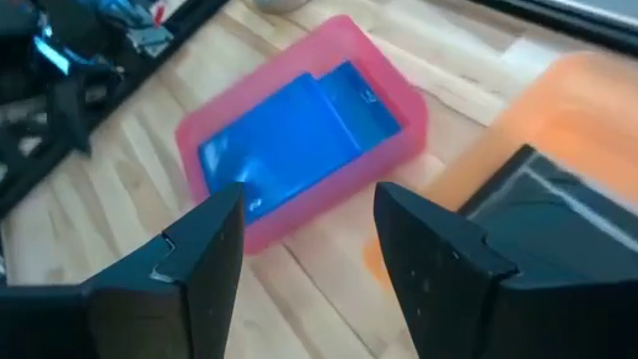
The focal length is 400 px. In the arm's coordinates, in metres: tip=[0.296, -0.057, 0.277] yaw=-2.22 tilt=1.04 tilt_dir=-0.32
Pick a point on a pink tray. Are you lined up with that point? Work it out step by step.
Pink tray: at (406, 112)
Where the gripper would land, going straight down: (471, 339)
Error right in the image ≈ -0.008 m
Error up in the image ≈ 0.210 m
Image right, in the arm's axes = (cos(yaw), sin(yaw)) = (cos(-2.22), sin(-2.22)) = (-0.605, -0.797)
Image up, in the arm's axes = (-sin(yaw), cos(yaw)) = (0.797, -0.605)
Move = error right × image right + error up × image up = -0.008 × (-0.605, -0.797) + 0.210 × (0.797, -0.605) = (0.172, -0.121) m
Goal = tip + move = (0.296, -0.057) + (0.172, -0.121) = (0.468, -0.178) m
Length of the move = √(0.172² + (-0.121)²) = 0.210 m
Lined up (within 0.02 m)? 0.210 ≥ 0.02, so no
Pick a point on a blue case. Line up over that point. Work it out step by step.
Blue case: at (301, 144)
Where the gripper would land, going straight down: (471, 339)
Error right in the image ≈ -0.125 m
Error up in the image ≈ 0.200 m
Image right, in the arm's axes = (cos(yaw), sin(yaw)) = (cos(-2.22), sin(-2.22)) = (-0.605, -0.797)
Image up, in the arm's axes = (-sin(yaw), cos(yaw)) = (0.797, -0.605)
Move = error right × image right + error up × image up = -0.125 × (-0.605, -0.797) + 0.200 × (0.797, -0.605) = (0.235, -0.021) m
Goal = tip + move = (0.296, -0.057) + (0.235, -0.021) = (0.531, -0.078) m
Length of the move = √(0.235² + (-0.021)²) = 0.236 m
Already lined up (within 0.02 m)? 0.236 ≥ 0.02, so no
